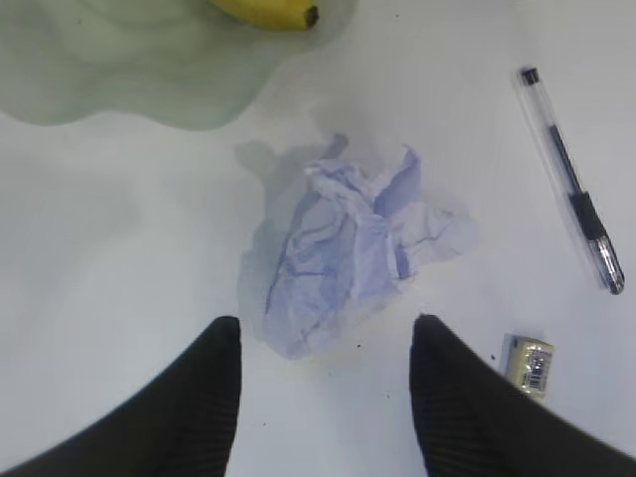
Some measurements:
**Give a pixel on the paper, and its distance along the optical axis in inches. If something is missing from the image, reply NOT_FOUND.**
(348, 249), 9.1 inches

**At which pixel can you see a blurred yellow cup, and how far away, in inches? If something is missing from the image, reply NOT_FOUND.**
NOT_FOUND

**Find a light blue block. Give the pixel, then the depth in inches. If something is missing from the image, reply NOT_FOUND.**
NOT_FOUND

